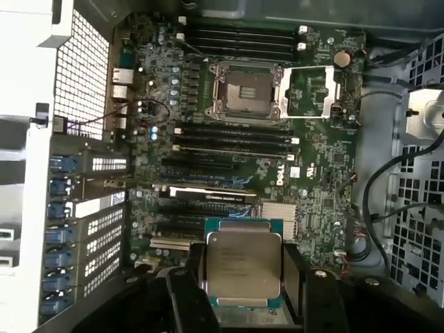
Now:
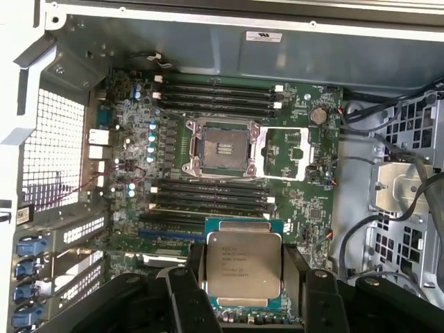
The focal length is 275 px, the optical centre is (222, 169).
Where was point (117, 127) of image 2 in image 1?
[140, 69]
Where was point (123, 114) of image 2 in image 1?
[145, 58]
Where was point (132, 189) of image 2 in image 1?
[154, 132]
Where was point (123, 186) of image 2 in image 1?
[145, 131]
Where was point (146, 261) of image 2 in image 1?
[172, 194]
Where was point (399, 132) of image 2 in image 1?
[424, 73]
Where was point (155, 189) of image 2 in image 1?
[179, 130]
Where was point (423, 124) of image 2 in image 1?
out of view
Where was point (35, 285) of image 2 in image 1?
[65, 206]
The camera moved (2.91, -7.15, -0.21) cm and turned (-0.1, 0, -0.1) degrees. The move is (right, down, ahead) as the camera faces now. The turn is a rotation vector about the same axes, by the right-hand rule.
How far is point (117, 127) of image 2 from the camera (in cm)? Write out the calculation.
In image 1: (140, 69)
Lens distortion: small
Corrected for the turn = (140, 69) rotated by (0.1, 0, 0.1) degrees = (140, 68)
Parallax in y = 68 - 127 = -59 px
Pixels from centre = 68 - 169 = -101 px
Depth = (focal length × move down - pixels from centre × move ahead) / parallax = (275 × (-7.15) - (-101) × (-0.21)) / (-59) = (-1966.25 - 21.21) / (-59) = -1987.46 / (-59) = 33.7 cm
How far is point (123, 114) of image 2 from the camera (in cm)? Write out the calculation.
In image 1: (145, 58)
Lens distortion: small
Corrected for the turn = (145, 58) rotated by (0.1, 0, 0.1) degrees = (145, 57)
Parallax in y = 57 - 114 = -57 px
Pixels from centre = 57 - 169 = -112 px
Depth = (focal length × move down - pixels from centre × move ahead) / parallax = (275 × (-7.15) - (-112) × (-0.21)) / (-57) = (-1966.25 - 23.52) / (-57) = -1989.77 / (-57) = 34.9 cm
